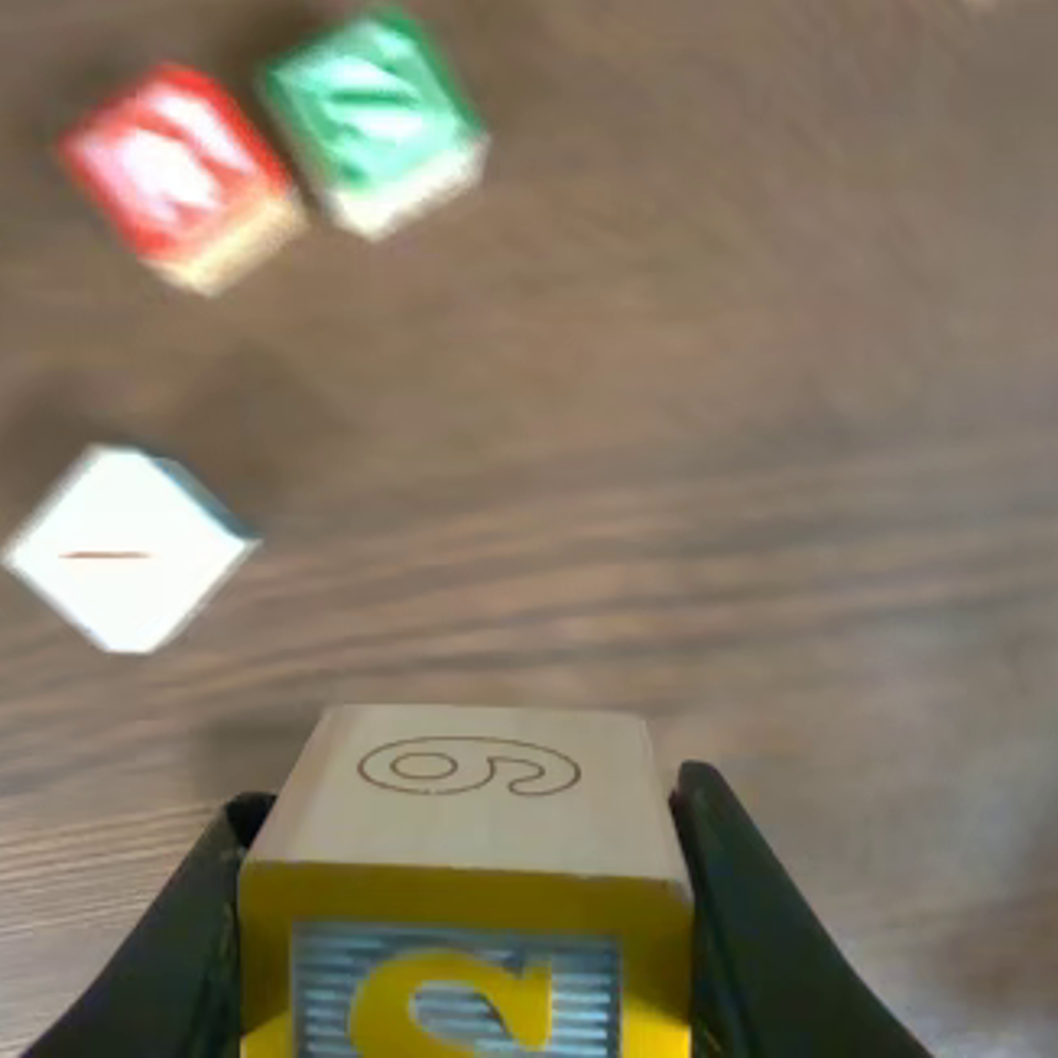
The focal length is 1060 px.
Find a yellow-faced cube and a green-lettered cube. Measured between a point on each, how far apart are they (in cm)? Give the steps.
Yellow-faced cube: at (465, 894), depth ≈ 7.2 cm
Green-lettered cube: at (378, 121), depth ≈ 21.4 cm
Gap across the image ≈ 10.2 cm
Depth gap = 21.4 − 7.2 = 14.2 cm
Distance = √(gap across the image² + depth gap²) = √(10.2² + 14.2²) = 17.5 cm
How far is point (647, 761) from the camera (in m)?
0.092
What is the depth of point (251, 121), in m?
0.243
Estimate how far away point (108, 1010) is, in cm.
6.0
